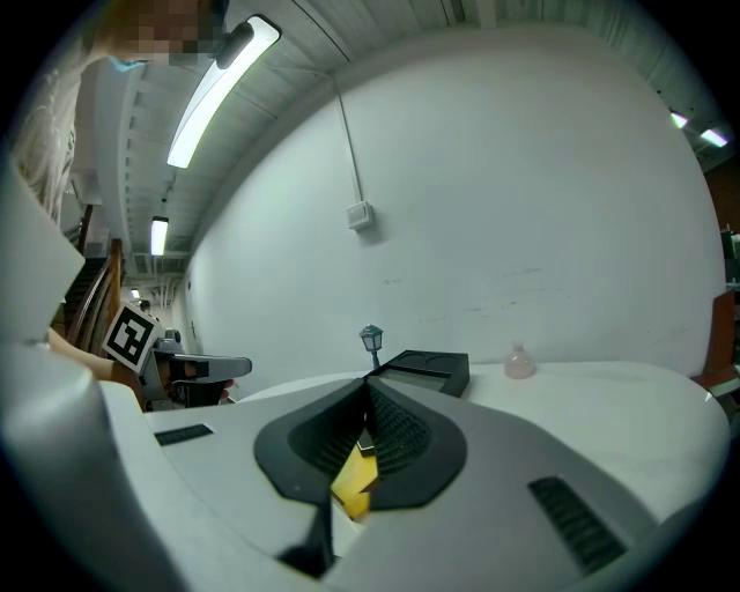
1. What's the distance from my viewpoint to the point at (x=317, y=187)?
approx. 751 millimeters
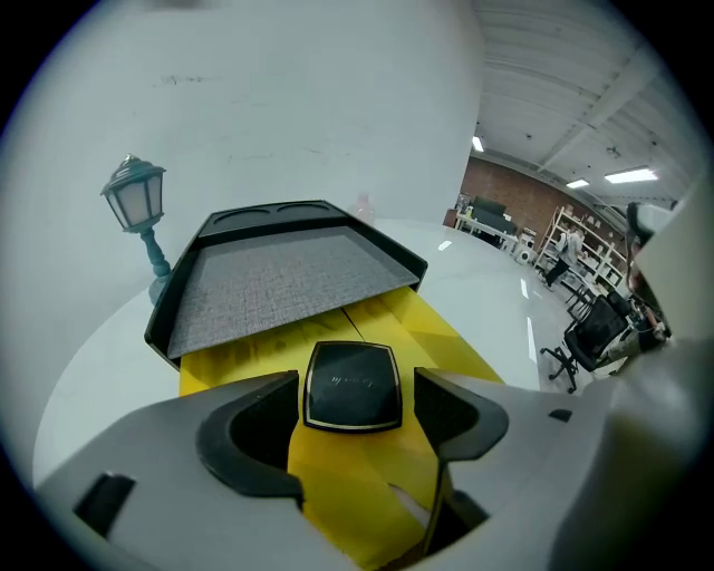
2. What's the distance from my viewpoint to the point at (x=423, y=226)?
approx. 532 millimeters
